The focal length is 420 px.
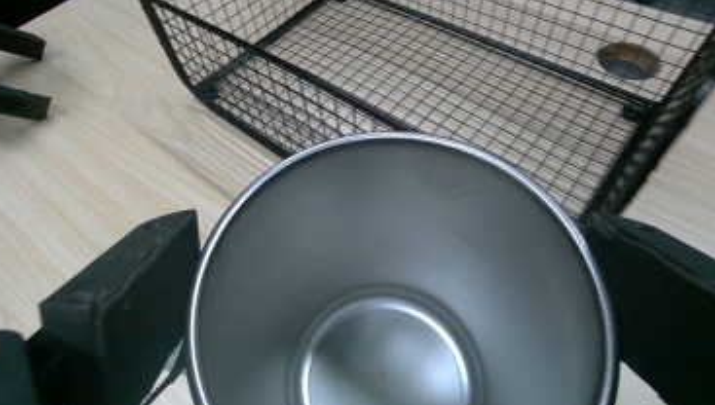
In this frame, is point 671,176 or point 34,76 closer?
point 671,176

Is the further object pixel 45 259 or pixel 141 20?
pixel 141 20

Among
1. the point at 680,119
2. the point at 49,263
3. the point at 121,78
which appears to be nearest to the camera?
the point at 680,119

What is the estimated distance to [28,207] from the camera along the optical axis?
0.317m

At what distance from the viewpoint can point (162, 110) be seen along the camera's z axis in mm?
367

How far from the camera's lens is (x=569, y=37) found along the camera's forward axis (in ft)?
1.253

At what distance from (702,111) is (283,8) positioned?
1.261ft

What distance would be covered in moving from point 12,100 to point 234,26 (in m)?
0.206

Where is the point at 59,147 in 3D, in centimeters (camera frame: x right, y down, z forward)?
(-25.4, -4.7, 35.1)

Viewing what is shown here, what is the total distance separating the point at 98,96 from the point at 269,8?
0.190 meters

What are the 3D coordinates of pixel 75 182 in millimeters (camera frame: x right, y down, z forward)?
(-224, -16, 328)

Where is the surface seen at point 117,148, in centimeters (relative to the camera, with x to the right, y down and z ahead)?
(-19.9, -4.4, 34.5)

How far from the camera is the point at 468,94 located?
35.0 centimetres

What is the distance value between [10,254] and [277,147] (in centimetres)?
20.5

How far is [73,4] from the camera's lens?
1.563ft

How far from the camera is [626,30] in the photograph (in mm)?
376

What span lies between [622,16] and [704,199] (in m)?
0.200

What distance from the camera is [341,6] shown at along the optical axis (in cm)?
43.4

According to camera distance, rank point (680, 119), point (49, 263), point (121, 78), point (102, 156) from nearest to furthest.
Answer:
point (680, 119), point (49, 263), point (102, 156), point (121, 78)

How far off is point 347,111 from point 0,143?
303 mm

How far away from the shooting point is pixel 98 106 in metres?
0.377

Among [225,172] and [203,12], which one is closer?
[225,172]

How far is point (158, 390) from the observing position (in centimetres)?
23.4
